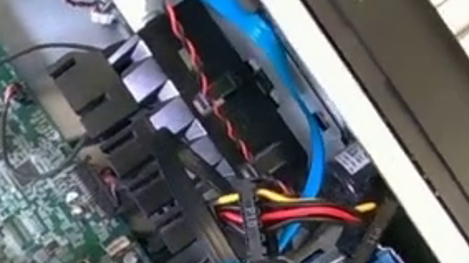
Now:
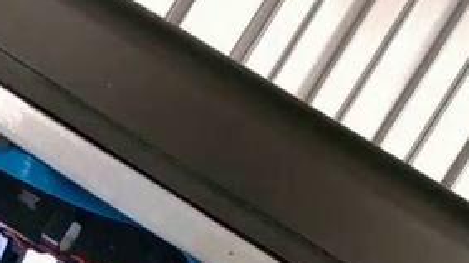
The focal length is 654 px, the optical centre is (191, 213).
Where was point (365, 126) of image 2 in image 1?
hidden
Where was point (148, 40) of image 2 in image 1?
out of view
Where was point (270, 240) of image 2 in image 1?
[424, 161]
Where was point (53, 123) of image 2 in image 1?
[303, 8]
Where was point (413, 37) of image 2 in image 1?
out of view
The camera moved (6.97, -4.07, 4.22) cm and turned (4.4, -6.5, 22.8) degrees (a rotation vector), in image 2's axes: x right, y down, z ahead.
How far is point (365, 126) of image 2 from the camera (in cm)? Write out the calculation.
In image 1: hidden, so can't triangulate
Estimated depth: about 33.2 cm
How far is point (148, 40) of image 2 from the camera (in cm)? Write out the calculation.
In image 1: out of view, so can't triangulate
Estimated depth: about 16.8 cm
